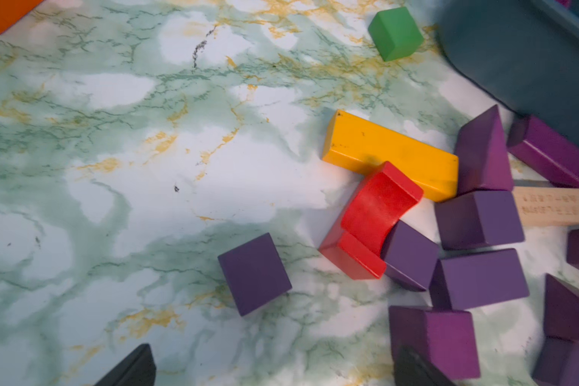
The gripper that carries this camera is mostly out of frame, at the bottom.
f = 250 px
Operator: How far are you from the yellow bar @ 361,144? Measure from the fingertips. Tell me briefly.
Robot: The fingertips are 127 mm from the yellow bar @ 361,144.
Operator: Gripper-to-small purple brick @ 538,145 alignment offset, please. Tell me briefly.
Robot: I'd say 208 mm to the right and 42 mm up.
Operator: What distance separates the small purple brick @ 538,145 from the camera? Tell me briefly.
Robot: Maybe 196 mm.
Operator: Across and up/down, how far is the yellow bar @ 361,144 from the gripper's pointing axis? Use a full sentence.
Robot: It's 58 mm to the right and 51 mm up in the gripper's frame.
